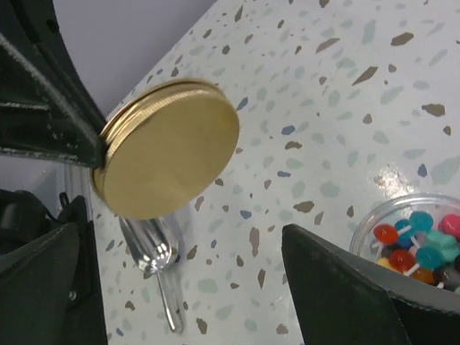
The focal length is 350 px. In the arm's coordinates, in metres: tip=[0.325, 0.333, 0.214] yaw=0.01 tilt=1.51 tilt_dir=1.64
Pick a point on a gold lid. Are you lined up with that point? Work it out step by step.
Gold lid: pixel (171, 139)
Where the gripper would land if lowered straight down: (344, 324)
Gap right in the picture ≈ 0.005 m, ignoring height (the point only appears left of the landing spot because of the viewpoint)
Gap up in the picture ≈ 0.041 m
Picture right, in the arm's axes = (cos(yaw), sin(yaw)) = (cos(0.01), sin(0.01)) = (1.000, 0.010)
Picture up, in the arm's axes = (-sin(yaw), cos(yaw)) = (-0.010, 1.000)
Move = gap right · picture right + gap up · picture up = 0.005 · (1.000, 0.010) + 0.041 · (-0.010, 1.000) = (0.005, 0.041) m
New position = tip + move = (0.325, 0.333) + (0.005, 0.041) = (0.330, 0.374) m
Distance to move = √(0.005² + 0.041²) = 0.041 m
Lined up (within 0.02 m)? 0.041 ≥ 0.02, so no
